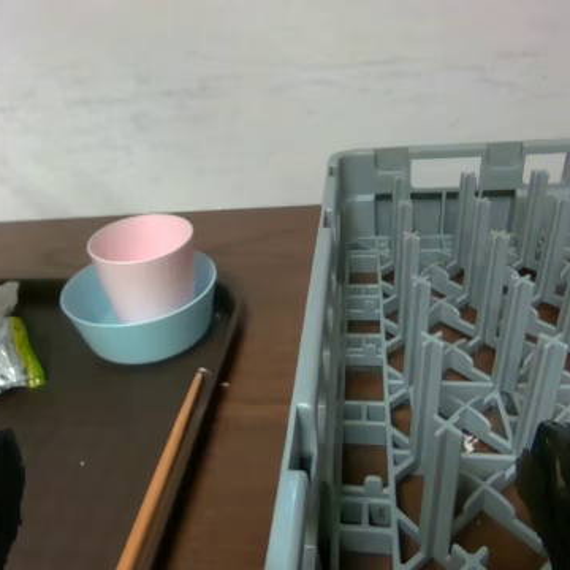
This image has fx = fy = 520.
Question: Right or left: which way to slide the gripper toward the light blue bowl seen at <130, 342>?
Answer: left

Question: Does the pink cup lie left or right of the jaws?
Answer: left

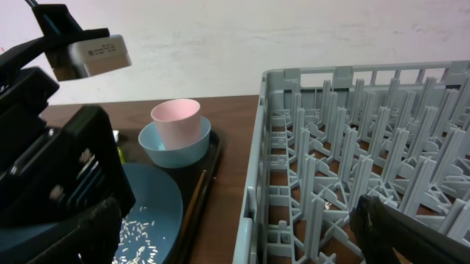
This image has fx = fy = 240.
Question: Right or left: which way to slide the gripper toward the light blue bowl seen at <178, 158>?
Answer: left

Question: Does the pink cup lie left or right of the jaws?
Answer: left

